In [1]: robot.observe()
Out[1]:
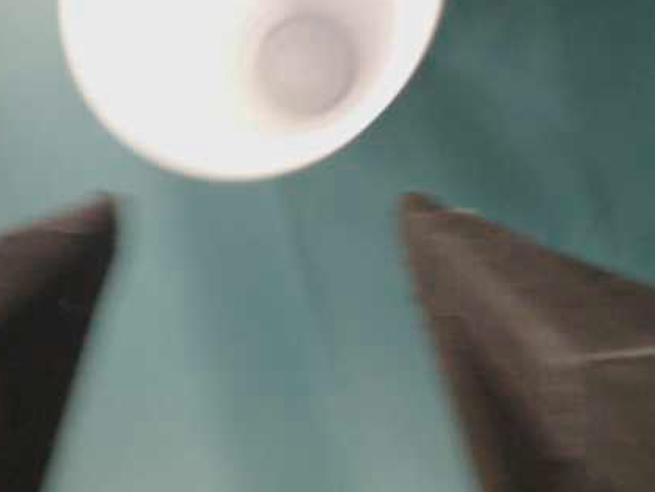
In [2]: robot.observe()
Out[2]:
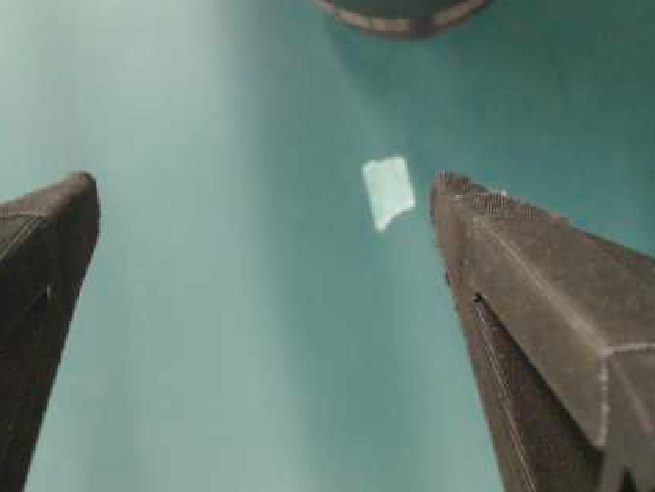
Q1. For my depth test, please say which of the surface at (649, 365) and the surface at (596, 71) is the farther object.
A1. The surface at (596, 71)

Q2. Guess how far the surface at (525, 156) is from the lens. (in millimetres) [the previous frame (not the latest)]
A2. Around 265mm

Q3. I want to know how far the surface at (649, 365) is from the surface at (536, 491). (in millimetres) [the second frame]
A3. Around 38mm

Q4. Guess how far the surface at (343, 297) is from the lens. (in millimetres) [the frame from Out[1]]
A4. Around 268mm

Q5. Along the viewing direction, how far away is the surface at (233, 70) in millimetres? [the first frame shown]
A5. Around 263mm

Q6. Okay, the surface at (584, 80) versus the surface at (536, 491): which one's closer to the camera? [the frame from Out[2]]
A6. The surface at (536, 491)

